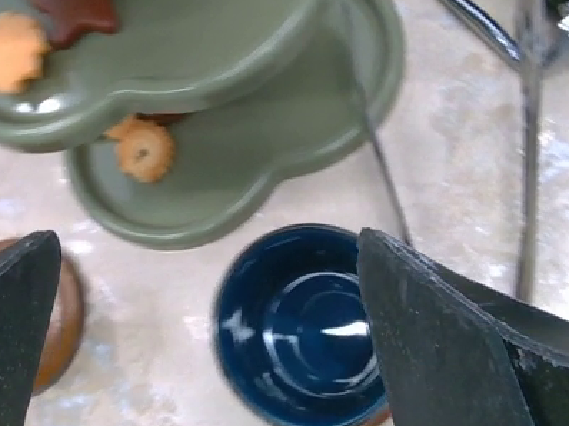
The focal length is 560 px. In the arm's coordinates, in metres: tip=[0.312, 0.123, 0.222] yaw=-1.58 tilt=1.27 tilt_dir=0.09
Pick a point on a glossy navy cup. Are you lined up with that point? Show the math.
Glossy navy cup: at (289, 320)
Spot straight below the gripper: (313, 326)
Offset right in the image ≈ -0.013 m
Offset up in the image ≈ 0.003 m
Image right, in the arm's axes = (cos(yaw), sin(yaw)) = (cos(-1.58), sin(-1.58)) = (-0.009, -1.000)
Image up, in the arm's axes = (-sin(yaw), cos(yaw)) = (1.000, -0.009)
Move = offset right * image right + offset up * image up = -0.013 * (-0.009, -1.000) + 0.003 * (1.000, -0.009) = (0.003, 0.013) m
Goal = tip + move = (0.312, 0.123) + (0.003, 0.013) = (0.315, 0.136) m
Distance to move = sqrt(0.003^2 + 0.013^2) = 0.013 m
Lined up (within 0.02 m)? 0.013 < 0.02, so yes
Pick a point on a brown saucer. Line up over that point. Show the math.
Brown saucer: at (66, 320)
Spot straight below the gripper: (313, 326)
Offset right in the image ≈ -0.162 m
Offset up in the image ≈ 0.011 m
Image right, in the arm's axes = (cos(yaw), sin(yaw)) = (cos(-1.58), sin(-1.58)) = (-0.009, -1.000)
Image up, in the arm's axes = (-sin(yaw), cos(yaw)) = (1.000, -0.009)
Move = offset right * image right + offset up * image up = -0.162 * (-0.009, -1.000) + 0.011 * (1.000, -0.009) = (0.012, 0.162) m
Goal = tip + move = (0.312, 0.123) + (0.012, 0.162) = (0.324, 0.285) m
Distance to move = sqrt(0.012^2 + 0.162^2) = 0.162 m
Already lined up (within 0.02 m)? 0.162 >= 0.02, so no
